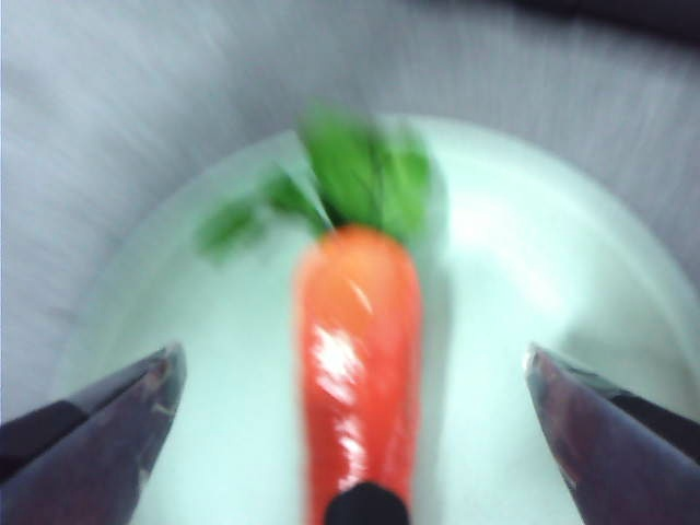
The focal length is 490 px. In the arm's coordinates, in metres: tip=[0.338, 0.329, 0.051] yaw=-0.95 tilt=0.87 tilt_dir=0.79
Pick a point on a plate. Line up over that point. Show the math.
Plate: at (543, 261)
Going straight down, the gripper lands at: (365, 367)
Gap right in the image ≈ 0.058 m
Gap up in the image ≈ 0.041 m
Image right, in the arm's axes = (cos(yaw), sin(yaw)) = (cos(-0.95), sin(-0.95)) = (0.582, -0.813)
Image up, in the arm's axes = (-sin(yaw), cos(yaw)) = (0.813, 0.582)
Move = gap right × image right + gap up × image up = 0.058 × (0.582, -0.813) + 0.041 × (0.813, 0.582) = (0.067, -0.023) m
Target = tip + move = (0.338, 0.329) + (0.067, -0.023) = (0.405, 0.306) m
Distance to move = √(0.067² + (-0.023)²) = 0.071 m
Lined up already (within 0.02 m)? 0.071 ≥ 0.02, so no
